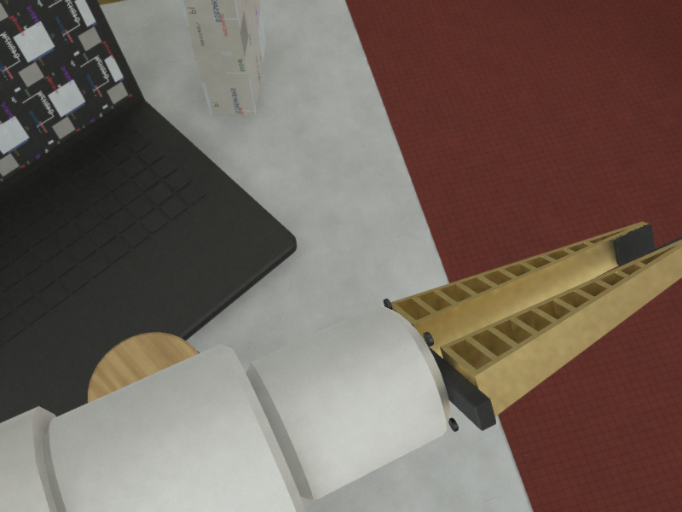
Would the surface at (182, 246) be farther from the viewpoint than the surface at (542, 107)? Return JSON.
Answer: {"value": false}
I need to know which of the surface at (69, 483) and the surface at (551, 32) is farther from the camera. Return JSON.
Answer: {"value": "surface at (551, 32)"}
If you measured straight from the surface at (542, 107) to the surface at (551, 32) with a ruler, what would you get, in cm? Return JSON.
Answer: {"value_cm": 21.6}
Quick one: the surface at (595, 421) nearer the lens than the surface at (103, 51)? Return JSON.
Answer: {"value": false}
